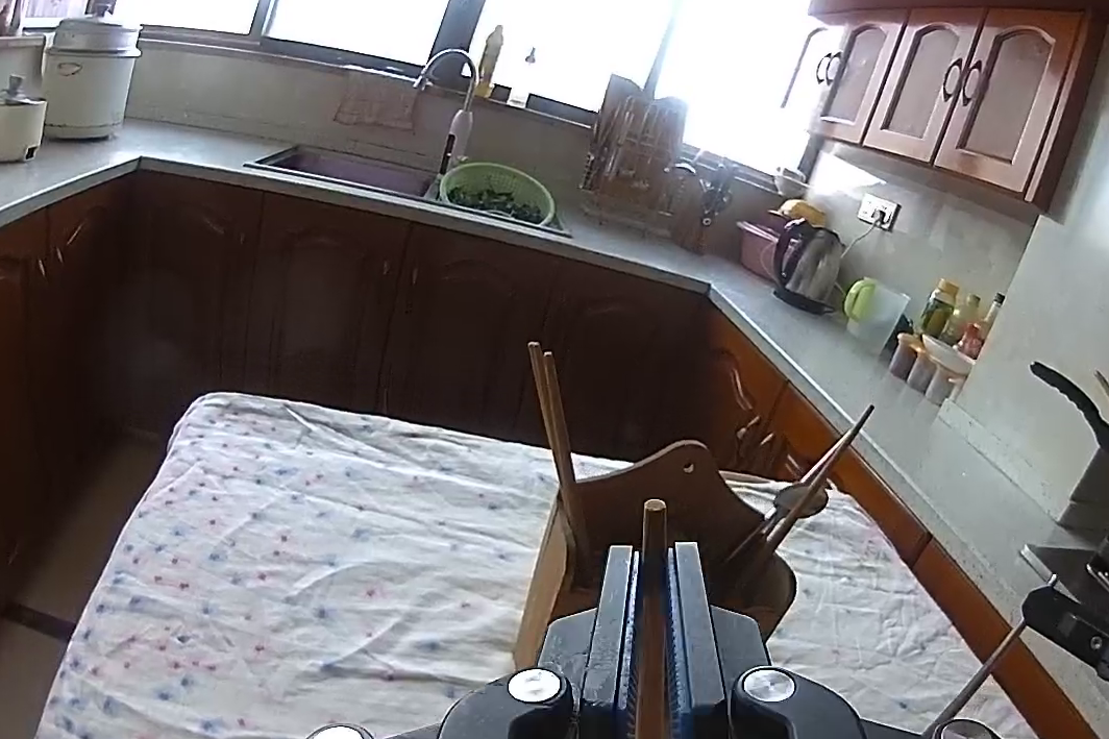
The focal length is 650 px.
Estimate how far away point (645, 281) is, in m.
1.498
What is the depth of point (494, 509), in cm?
56.1
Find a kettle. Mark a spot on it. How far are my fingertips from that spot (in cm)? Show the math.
Where the fingertips would meet: pixel (644, 566), depth ≈ 13.1 cm
Kettle: pixel (807, 252), depth ≈ 163.6 cm
Forward = object depth − fingertip depth = 163.6 − 13.1 = 150.5 cm
Right of the fingertips ≈ 42.8 cm
Down from the fingertips ≈ -42.0 cm
Distance = √(forward² + right² + down²) = √(150.5² + 42.8² + (-42.0)²) = 162.0 cm
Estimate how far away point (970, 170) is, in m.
1.130
